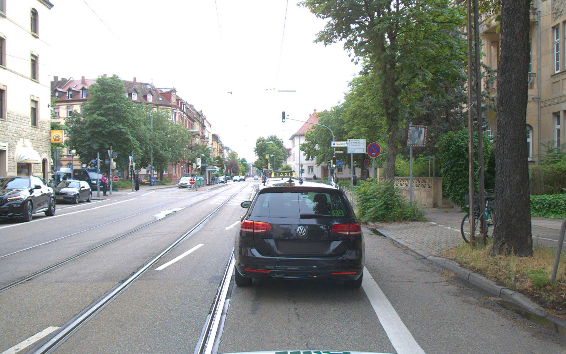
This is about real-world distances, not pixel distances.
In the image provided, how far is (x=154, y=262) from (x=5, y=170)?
30.3 metres

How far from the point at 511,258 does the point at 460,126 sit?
16.1m

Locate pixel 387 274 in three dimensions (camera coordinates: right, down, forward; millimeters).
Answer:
(1628, 1563, 7775)

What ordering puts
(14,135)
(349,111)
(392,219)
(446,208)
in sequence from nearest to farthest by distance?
(392,219) → (446,208) → (14,135) → (349,111)

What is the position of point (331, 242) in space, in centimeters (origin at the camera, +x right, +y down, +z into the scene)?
(53, 79, 576)

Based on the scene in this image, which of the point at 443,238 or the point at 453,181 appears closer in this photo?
the point at 443,238

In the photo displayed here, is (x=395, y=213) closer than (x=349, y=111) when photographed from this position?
Yes

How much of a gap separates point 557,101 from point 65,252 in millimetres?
22454

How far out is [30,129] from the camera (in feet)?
121

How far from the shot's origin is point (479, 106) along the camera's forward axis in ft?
31.0

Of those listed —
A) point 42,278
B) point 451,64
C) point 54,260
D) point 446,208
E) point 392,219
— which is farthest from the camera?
point 446,208

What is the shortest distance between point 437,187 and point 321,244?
1818 cm

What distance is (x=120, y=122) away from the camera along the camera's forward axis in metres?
58.7

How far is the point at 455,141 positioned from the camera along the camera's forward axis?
19199mm

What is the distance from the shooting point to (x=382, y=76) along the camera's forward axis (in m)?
16.6

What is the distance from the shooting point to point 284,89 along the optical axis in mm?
41650

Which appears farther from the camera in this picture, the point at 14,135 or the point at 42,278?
the point at 14,135

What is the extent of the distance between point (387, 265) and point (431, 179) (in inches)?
619

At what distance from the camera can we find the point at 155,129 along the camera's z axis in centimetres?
7736

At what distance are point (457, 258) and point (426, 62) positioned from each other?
8.52m

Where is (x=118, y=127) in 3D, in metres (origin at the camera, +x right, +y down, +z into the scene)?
(-20.02, -5.25, 56.51)

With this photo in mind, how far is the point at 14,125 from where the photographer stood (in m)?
34.5

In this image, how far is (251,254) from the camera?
5902mm
